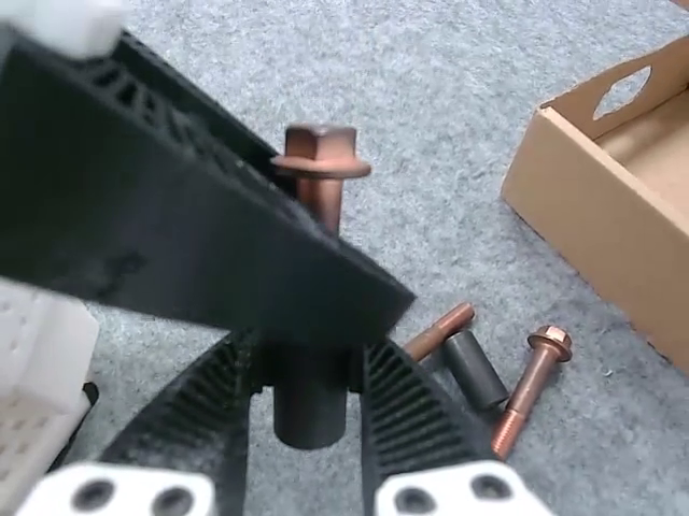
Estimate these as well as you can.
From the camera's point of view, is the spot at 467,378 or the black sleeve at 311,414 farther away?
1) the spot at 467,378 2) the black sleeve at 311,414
1
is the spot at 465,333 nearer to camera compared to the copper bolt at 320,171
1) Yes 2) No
2
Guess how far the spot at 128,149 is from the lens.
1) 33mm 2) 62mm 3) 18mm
2
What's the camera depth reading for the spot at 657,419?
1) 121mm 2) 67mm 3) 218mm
3
